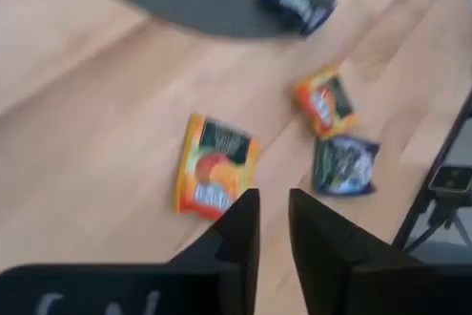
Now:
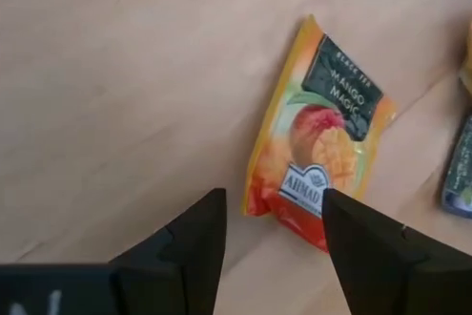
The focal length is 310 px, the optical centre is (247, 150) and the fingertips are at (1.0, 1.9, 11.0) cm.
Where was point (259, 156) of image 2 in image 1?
[182, 185]
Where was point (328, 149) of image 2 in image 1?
[219, 175]
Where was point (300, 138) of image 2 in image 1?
[201, 172]
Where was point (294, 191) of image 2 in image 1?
[203, 198]
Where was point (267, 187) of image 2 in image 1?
[187, 198]
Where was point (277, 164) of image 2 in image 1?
[191, 187]
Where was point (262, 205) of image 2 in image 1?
[187, 207]
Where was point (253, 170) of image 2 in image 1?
[179, 192]
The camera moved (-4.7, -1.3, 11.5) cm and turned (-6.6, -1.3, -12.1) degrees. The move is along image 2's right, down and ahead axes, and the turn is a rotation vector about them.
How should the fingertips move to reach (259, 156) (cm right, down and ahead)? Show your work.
Same point in image 1: (182, 185)
Lens distortion: small
Without the rotation = (182, 185) rotated by (6.6, 1.3, 12.1) degrees = (187, 136)
Shift in x = 187 - 259 = -72 px
Pixels from centre = 187 - 247 = -60 px
Depth = (focal length × move right - pixels from centre × move ahead) / shift = (310 × (-4.7) - (-60) × 11.5) / (-72) = (-1457 - (-690)) / (-72) = -767 / (-72) = 10.7 cm
Right of the camera = (x - centre x) × depth / focal length = (259 - 247) × 10.7 / 310 = 0.4 cm
Down from the camera = (y - centre y) × depth / focal length = (156 - 150) × 10.7 / 310 = 0.2 cm
From the fingertips = (right, down, depth) - fingertips = (0.4, 0.2, 10.7) - (1.0, 1.9, 11.0) = (-0.6, -1.7, -0.3) cm
Between the fingers? maybe
